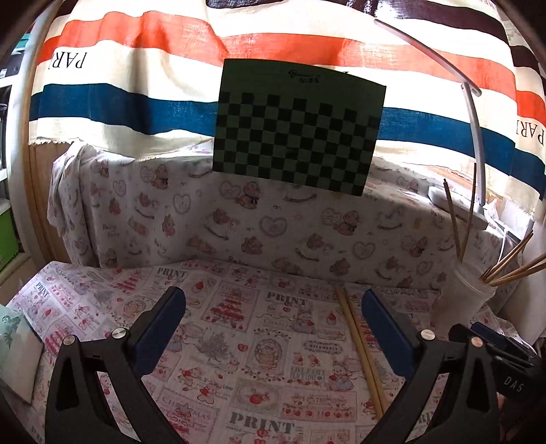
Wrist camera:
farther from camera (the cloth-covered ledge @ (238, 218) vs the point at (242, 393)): the cloth-covered ledge @ (238, 218)
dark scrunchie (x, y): not found
